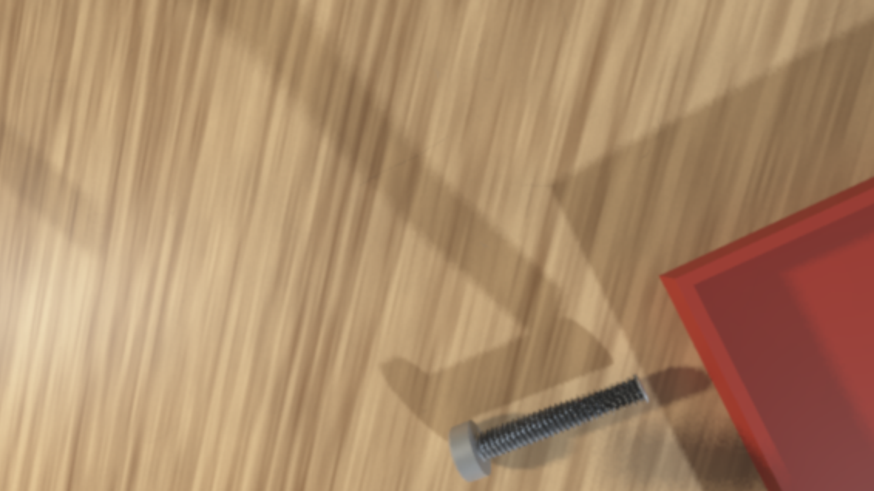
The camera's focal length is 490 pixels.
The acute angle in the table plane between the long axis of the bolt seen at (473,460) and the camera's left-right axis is 24 deg.
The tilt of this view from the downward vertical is 13 deg.
